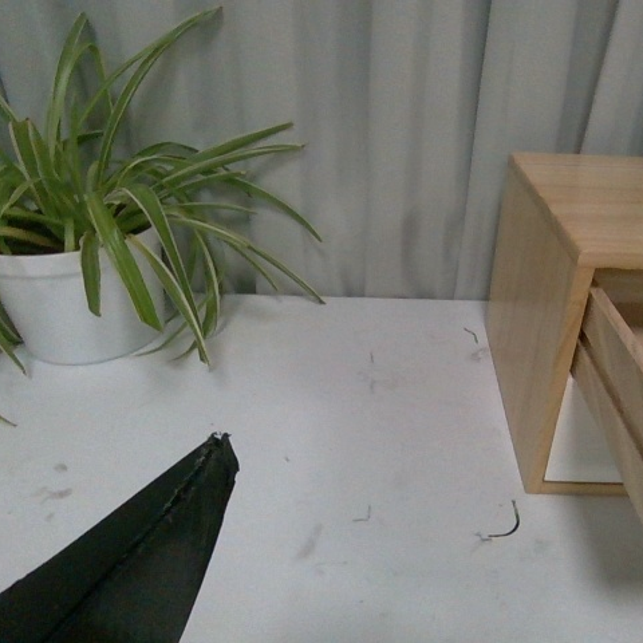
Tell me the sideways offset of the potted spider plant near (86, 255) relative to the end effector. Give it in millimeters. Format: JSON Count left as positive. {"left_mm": 248}
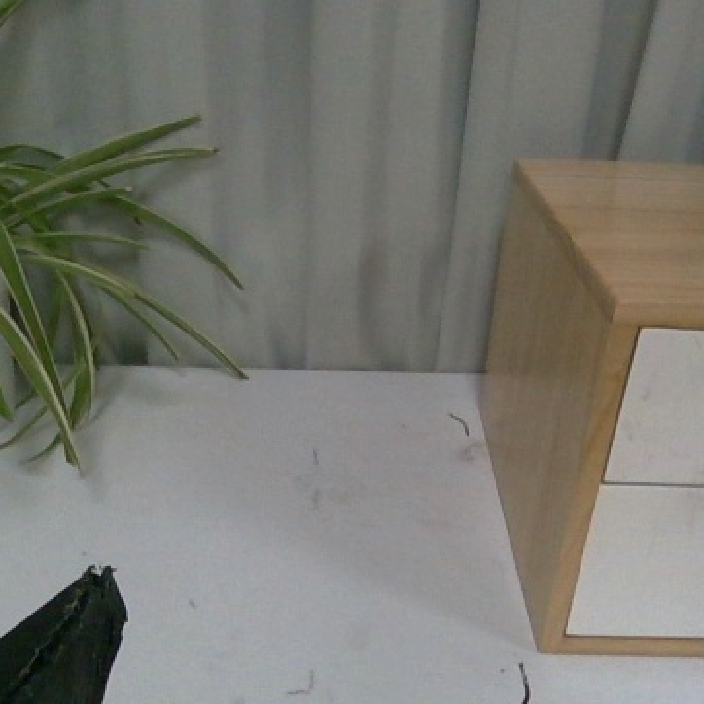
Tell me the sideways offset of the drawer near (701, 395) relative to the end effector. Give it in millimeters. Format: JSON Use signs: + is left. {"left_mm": -144}
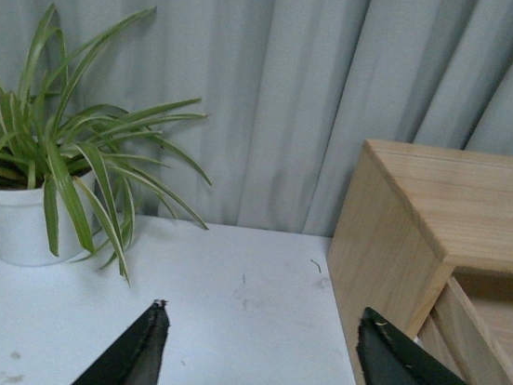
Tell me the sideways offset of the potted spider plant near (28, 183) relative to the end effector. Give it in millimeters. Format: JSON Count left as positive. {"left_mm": 237}
